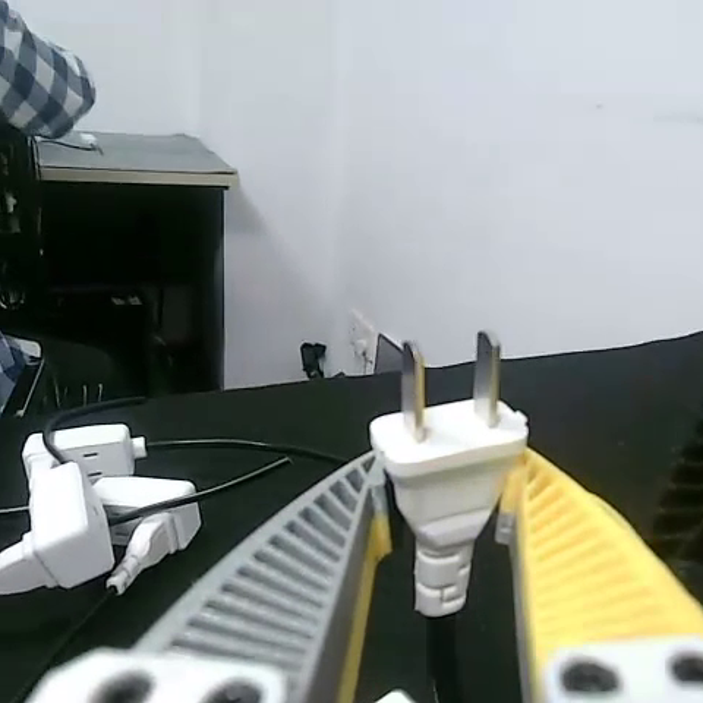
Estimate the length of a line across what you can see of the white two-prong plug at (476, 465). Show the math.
Real span ≈ 2.3 cm
Opposite edges: (393, 488), (522, 453)
Apparent span = √((522 − 393)² + (488 − 453)²) = 134 px
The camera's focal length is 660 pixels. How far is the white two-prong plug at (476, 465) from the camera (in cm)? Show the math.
Distance from the camera = focal length × real span ÷ apparent span = 660 × 2.3 ÷ 134 = 11.3 cm
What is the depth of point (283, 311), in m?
1.63
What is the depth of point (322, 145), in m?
1.47
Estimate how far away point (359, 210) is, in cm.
133.5
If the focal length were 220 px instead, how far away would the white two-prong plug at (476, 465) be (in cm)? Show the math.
Distance from the camera = focal length × real span ÷ apparent span = 220 × 2.3 ÷ 134 = 3.8 cm
